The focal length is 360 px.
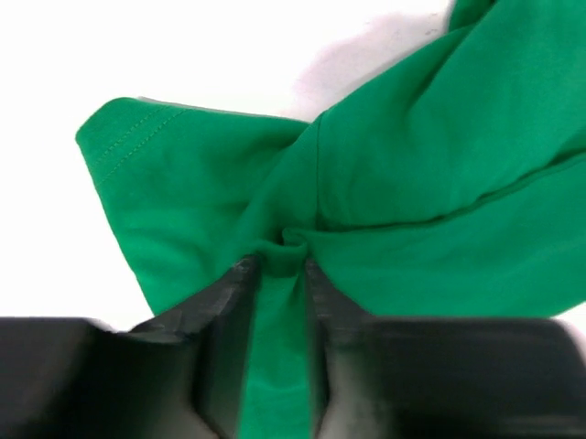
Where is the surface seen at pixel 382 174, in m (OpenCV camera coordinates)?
(0.034, -0.019, 0.137)

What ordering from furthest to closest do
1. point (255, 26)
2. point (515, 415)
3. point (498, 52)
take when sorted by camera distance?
point (255, 26)
point (498, 52)
point (515, 415)

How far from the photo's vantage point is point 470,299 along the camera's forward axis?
18.0 centimetres

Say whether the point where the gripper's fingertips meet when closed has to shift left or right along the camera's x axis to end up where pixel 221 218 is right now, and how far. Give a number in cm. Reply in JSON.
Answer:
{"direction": "left", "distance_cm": 2.7}

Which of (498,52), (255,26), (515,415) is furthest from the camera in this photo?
(255,26)

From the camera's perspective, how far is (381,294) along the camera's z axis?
0.16 meters

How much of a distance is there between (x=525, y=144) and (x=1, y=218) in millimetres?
237

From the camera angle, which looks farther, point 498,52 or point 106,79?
point 106,79

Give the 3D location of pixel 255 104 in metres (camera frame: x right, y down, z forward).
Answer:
(-0.017, -0.054, 0.165)

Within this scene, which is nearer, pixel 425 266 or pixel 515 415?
pixel 515 415

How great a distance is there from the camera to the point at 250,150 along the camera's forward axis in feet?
0.52

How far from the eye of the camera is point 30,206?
6.76 inches

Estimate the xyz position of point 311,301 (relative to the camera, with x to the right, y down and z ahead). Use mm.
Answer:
(5, 21, 98)

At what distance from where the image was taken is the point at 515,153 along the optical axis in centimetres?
14.1

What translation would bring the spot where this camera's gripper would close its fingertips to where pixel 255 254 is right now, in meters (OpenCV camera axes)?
(-0.010, -0.003, 0.001)

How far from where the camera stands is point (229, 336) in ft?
0.31

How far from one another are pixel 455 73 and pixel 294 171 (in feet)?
0.23

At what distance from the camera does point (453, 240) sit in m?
0.16

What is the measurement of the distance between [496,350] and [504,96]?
12.5 centimetres

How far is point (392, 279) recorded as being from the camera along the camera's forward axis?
159mm

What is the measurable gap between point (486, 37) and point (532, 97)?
28mm

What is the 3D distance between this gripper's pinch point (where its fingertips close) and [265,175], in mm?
41

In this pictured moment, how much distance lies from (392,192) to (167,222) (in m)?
0.10

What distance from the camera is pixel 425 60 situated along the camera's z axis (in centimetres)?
14.3

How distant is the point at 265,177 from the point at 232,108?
3.6cm

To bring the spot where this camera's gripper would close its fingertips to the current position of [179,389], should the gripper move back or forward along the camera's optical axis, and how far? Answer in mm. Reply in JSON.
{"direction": "back", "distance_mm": 92}

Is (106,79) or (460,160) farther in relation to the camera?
(106,79)
